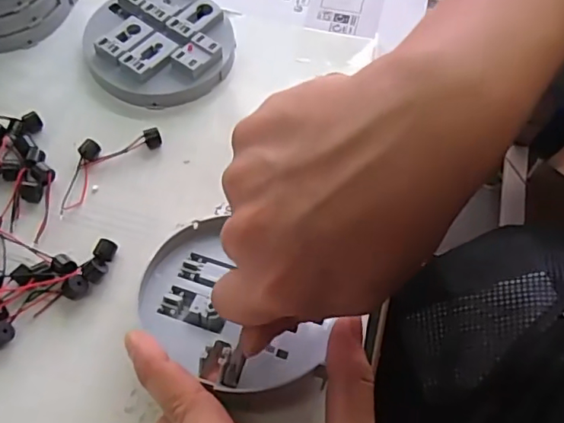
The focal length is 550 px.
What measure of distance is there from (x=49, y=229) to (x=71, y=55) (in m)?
0.14

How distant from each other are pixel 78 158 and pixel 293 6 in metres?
0.21

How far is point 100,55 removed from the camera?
0.37 metres

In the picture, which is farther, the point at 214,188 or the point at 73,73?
the point at 73,73

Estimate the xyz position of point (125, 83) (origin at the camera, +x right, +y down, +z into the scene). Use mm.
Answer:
(-104, -85, 362)

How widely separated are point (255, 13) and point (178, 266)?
8.79 inches

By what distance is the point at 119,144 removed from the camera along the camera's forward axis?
1.155ft

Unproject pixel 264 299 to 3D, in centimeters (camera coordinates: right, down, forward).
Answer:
(-0.7, 3.3, 20.7)

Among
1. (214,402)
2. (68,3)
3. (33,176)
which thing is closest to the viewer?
(214,402)

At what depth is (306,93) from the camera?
0.22 meters

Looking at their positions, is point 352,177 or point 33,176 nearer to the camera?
point 352,177

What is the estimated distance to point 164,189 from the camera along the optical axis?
1.120ft

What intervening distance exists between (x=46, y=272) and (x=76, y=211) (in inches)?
1.82

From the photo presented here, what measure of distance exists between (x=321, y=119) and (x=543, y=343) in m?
0.27

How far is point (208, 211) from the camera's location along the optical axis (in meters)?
0.33

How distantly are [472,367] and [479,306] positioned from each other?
4.4cm

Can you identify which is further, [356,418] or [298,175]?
[356,418]

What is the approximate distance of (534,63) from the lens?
0.20m

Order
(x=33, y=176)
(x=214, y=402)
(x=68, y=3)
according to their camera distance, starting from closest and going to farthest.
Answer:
(x=214, y=402)
(x=33, y=176)
(x=68, y=3)

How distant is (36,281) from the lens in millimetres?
293

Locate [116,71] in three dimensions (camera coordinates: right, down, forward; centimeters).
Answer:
(-11.1, -9.4, 36.6)

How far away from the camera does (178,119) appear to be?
0.37 meters

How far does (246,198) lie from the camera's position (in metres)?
0.21
